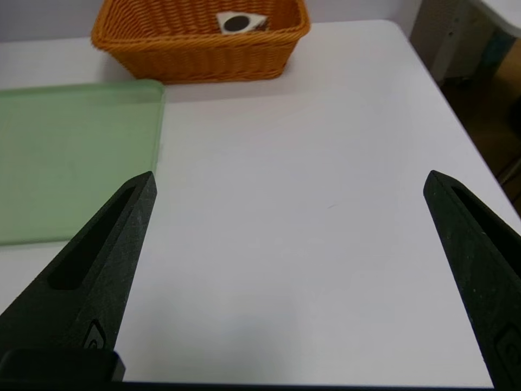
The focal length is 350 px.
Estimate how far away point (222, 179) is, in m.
0.42
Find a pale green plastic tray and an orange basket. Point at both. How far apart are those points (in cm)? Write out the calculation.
Pale green plastic tray: pixel (25, 155), depth: about 44.7 cm
Orange basket: pixel (186, 60), depth: about 48.5 cm
Offset across the image: about 24.1 cm
Depth offset = 48.5 - 44.7 = 3.8 cm
Straight-line distance = sqrt(offset across the image^2 + depth offset^2) = sqrt(24.1^2 + 3.8^2) = 24.4 cm
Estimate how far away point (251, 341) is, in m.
0.31
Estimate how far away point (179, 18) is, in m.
0.59
